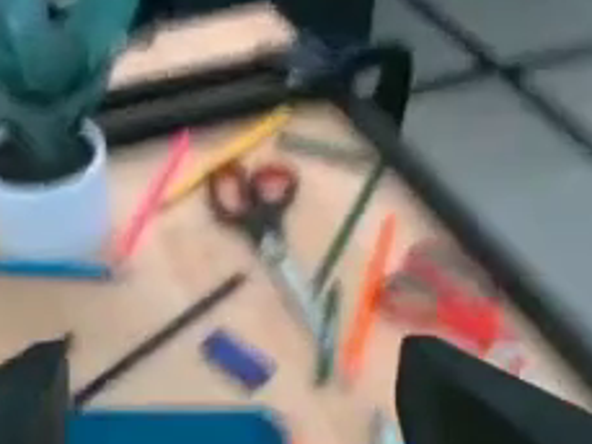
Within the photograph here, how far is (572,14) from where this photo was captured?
8.987ft

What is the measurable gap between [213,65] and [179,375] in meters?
0.349

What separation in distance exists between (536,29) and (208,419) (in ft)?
7.982

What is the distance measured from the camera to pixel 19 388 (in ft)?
0.275

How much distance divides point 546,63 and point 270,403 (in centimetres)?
218.6

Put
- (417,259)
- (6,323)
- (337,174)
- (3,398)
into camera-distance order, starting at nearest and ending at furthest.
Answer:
(3,398) < (6,323) < (417,259) < (337,174)

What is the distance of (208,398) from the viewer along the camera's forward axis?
534 millimetres

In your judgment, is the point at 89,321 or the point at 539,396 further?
the point at 89,321

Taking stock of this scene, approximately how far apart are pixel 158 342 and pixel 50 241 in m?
0.113

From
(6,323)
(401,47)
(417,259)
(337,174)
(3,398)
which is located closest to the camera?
(3,398)

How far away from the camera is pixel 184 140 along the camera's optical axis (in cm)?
73.0

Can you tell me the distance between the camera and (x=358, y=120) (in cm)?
75.9

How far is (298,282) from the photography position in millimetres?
614

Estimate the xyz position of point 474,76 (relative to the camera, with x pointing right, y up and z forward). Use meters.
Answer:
(0.480, 0.406, 2.445)

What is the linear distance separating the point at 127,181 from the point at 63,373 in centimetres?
60.3

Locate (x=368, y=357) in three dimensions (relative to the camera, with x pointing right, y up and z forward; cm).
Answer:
(4.5, -9.0, 56.9)

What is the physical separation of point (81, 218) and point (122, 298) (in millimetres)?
65

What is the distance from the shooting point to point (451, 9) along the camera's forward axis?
2.743 metres

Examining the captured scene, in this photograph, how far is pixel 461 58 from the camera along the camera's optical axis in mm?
2515

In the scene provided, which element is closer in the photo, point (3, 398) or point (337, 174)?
point (3, 398)

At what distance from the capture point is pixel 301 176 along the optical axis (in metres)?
0.707

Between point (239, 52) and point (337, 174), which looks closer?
point (337, 174)

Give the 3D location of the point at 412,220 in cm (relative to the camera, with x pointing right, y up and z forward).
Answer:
(8.6, 0.1, 67.3)
